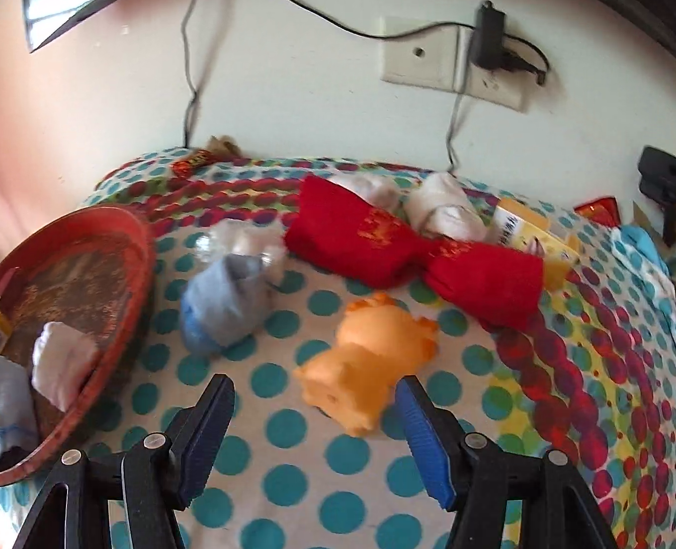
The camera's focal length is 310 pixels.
1. Quick one: depth of pixel (345, 528) in millimetres? Tell me briefly.
116 millimetres.
2. In terms of depth, which comes first from the camera: pixel (97, 304) or pixel (271, 45)? Answer in a sentence.
Pixel (97, 304) is nearer the lens.
3. Pixel (228, 85): less than 160 millimetres from camera? Return a boolean.
False
4. How far from the camera would you say pixel (474, 274) is in millimetres? Tell me briefly.
Somewhere near 188 millimetres.
5. Distance of pixel (276, 284) from the lens in millimetres? Answer in a sentence.
The depth is 221 millimetres.
6. Estimate how far from the lens pixel (311, 489) is. [millimetres] Tell me briefly.
132 millimetres.
